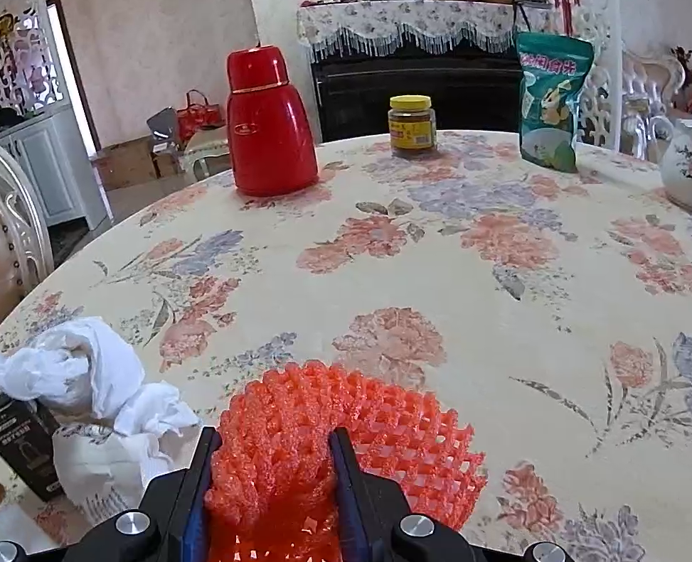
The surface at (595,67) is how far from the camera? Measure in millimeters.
1975 mm
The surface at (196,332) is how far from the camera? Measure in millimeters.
384 mm
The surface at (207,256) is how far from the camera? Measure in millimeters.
516 mm
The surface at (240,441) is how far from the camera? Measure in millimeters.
104 mm
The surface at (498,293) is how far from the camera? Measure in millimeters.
401 mm
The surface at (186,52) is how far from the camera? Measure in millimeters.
3419 mm
